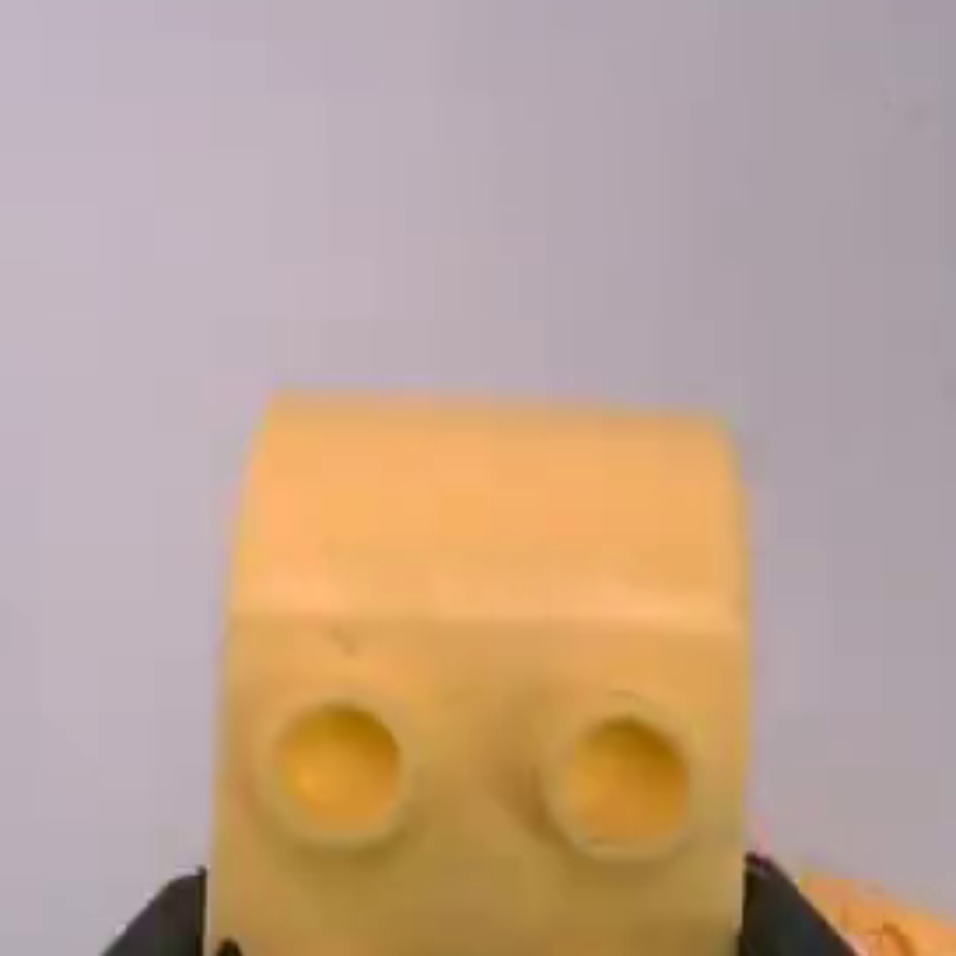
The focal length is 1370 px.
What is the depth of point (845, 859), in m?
0.227
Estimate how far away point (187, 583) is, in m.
0.259
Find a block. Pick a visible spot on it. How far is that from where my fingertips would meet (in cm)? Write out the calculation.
Where the fingertips would meet: pixel (471, 940), depth ≈ 9.5 cm
Block: pixel (478, 859), depth ≈ 8.1 cm
Forward = object depth − fingertip depth = 8.1 − 9.5 = -1.4 cm
Right of the fingertips ≈ 0.0 cm
Down from the fingertips ≈ -1.0 cm
Total distance = √(forward² + right² + down²) = √((-1.4)² + 0.0² + (-1.0)²) = 1.7 cm
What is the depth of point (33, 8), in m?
0.330
